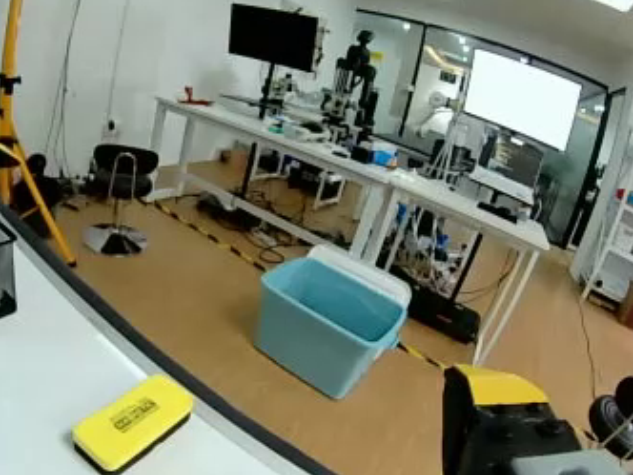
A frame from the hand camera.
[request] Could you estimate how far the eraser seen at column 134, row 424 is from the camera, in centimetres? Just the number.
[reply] 28
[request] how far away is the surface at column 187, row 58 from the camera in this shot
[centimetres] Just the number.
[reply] 307
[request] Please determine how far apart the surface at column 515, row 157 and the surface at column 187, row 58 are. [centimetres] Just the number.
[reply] 269
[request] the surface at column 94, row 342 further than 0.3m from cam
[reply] Yes.
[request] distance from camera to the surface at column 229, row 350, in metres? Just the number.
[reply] 1.57
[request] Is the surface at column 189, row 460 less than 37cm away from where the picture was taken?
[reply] Yes.
